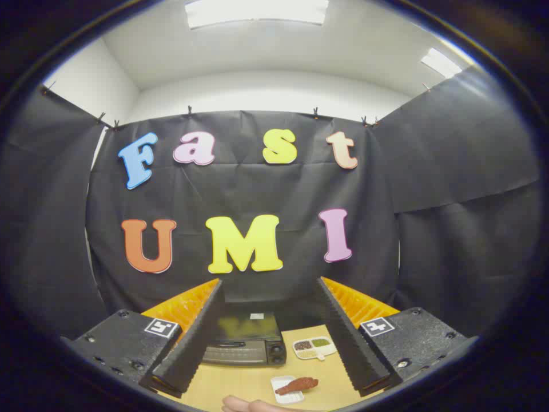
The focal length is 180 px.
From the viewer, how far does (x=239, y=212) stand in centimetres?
95.9

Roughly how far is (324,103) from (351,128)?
0.349 m

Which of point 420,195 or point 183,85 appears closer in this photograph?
point 420,195

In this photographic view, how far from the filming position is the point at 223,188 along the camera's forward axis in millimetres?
966

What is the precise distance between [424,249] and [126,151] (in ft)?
6.753

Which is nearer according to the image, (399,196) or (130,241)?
(130,241)

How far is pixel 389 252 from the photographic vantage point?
1.028 meters

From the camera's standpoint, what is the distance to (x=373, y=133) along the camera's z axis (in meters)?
1.194

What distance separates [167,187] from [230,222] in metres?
0.432

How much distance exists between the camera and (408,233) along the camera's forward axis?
96.2cm

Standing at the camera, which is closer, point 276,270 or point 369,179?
point 276,270

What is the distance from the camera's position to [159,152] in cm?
93.2

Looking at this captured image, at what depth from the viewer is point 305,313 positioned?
857 mm

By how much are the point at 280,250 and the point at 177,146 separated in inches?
36.83

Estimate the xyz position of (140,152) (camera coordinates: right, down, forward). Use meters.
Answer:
(-0.869, -0.406, 0.917)

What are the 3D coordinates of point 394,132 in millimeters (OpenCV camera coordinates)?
(861, -604, 1000)

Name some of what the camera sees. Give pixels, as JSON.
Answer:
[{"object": "small white tray", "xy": [293, 397]}, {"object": "toaster oven", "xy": [246, 340]}, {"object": "table", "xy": [254, 383]}, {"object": "white divided plate", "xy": [314, 347]}]

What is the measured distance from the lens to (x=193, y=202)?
917 mm
